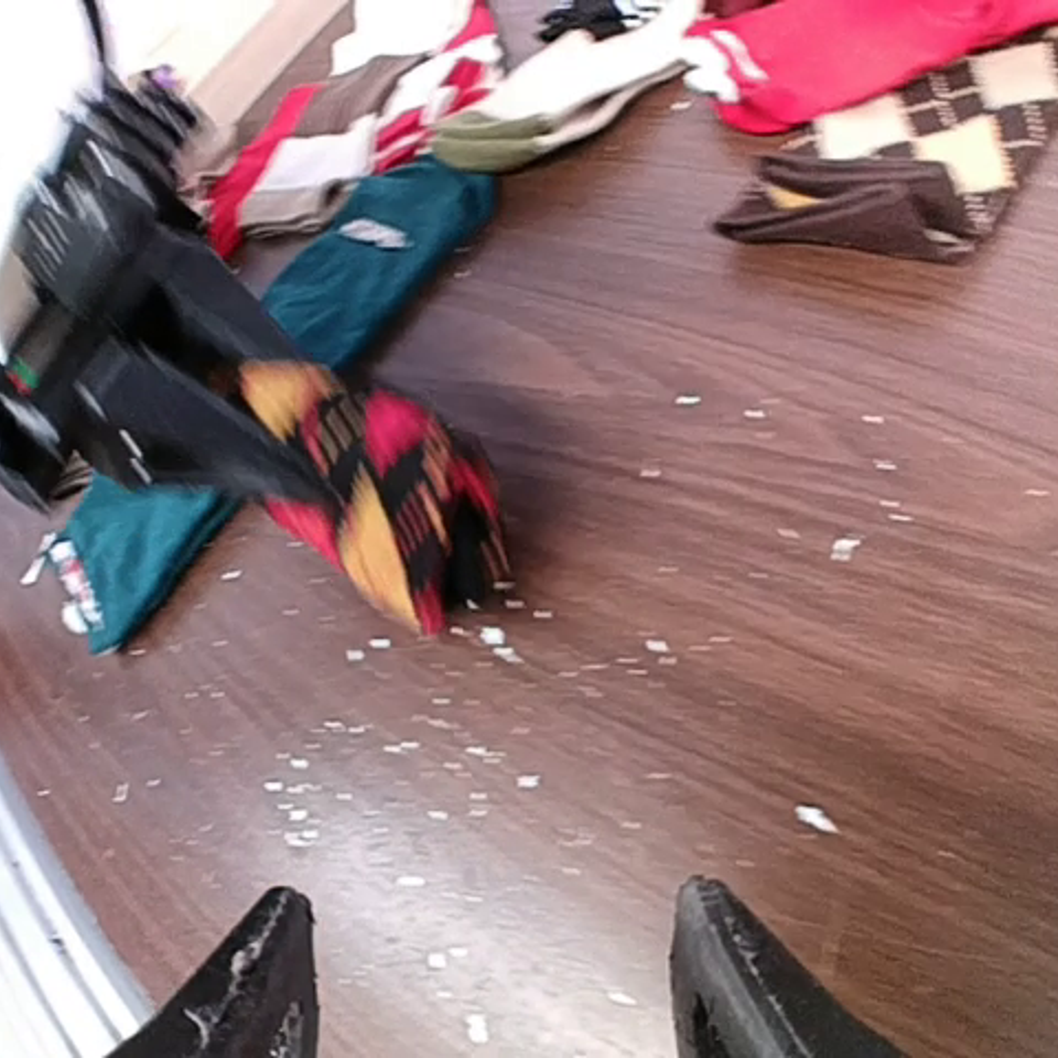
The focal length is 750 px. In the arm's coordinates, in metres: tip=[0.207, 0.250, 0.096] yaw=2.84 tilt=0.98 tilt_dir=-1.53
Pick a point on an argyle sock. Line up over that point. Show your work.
Argyle sock: pixel (909, 175)
Where the gripper would land: (662, 902)
Offset right in the image ≈ 0.110 m
Offset up in the image ≈ 0.172 m
Image right, in the arm's axes = (cos(yaw), sin(yaw)) = (cos(2.84), sin(2.84)) = (-0.955, 0.297)
Image up, in the arm's axes = (-sin(yaw), cos(yaw)) = (-0.297, -0.955)
Move = offset right × image right + offset up × image up = 0.110 × (-0.955, 0.297) + 0.172 × (-0.297, -0.955) = (-0.156, -0.132) m
New position = tip + move = (0.207, 0.250) + (-0.156, -0.132) = (0.051, 0.118) m
Length of the move = √((-0.156)² + (-0.132)²) = 0.204 m
Lined up to begin with (within 0.02 m)? 0.204 ≥ 0.02, so no
